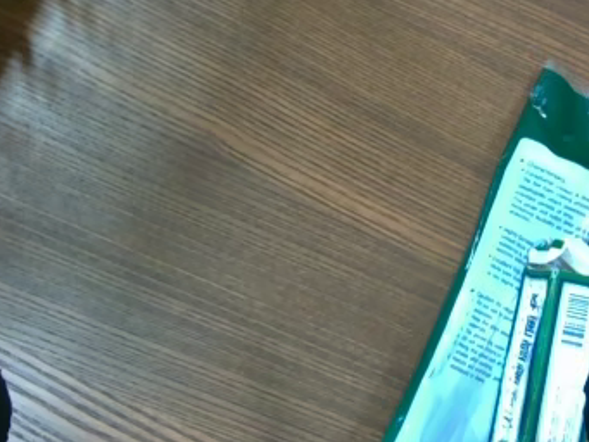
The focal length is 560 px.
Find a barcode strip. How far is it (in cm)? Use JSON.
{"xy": [572, 335], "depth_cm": 23.7}
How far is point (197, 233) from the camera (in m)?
0.264
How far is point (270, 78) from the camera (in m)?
0.274
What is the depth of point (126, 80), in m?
0.267
